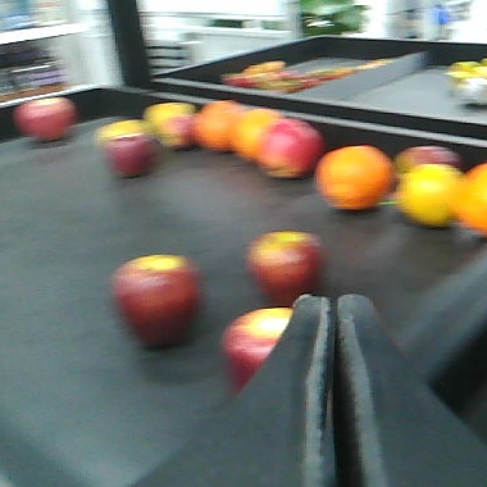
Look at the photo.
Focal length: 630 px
Find the true width of the dark red apple near (292,141). In inches, please.
=> 4 inches
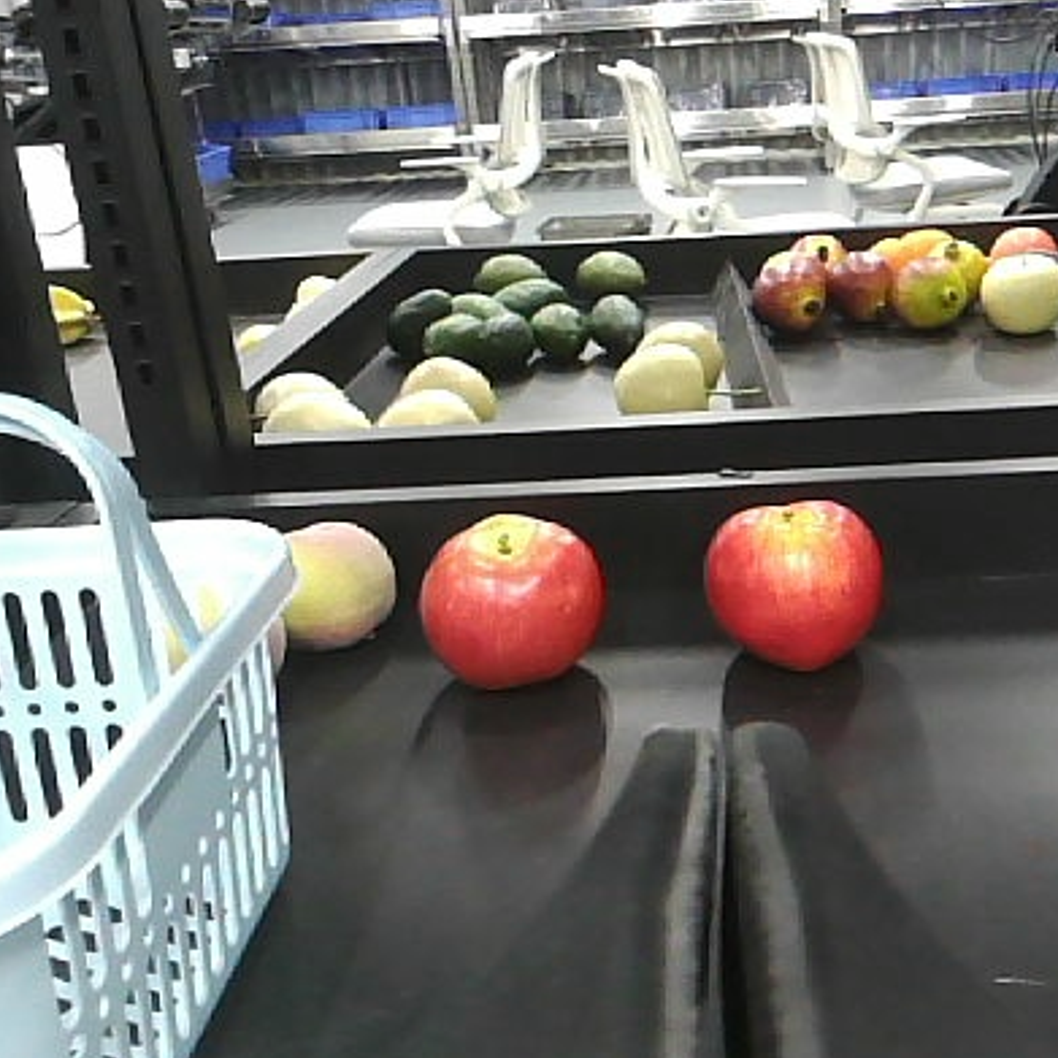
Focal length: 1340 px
Find the true width of the red apple near (794,572). In inches, please.
=> 4 inches
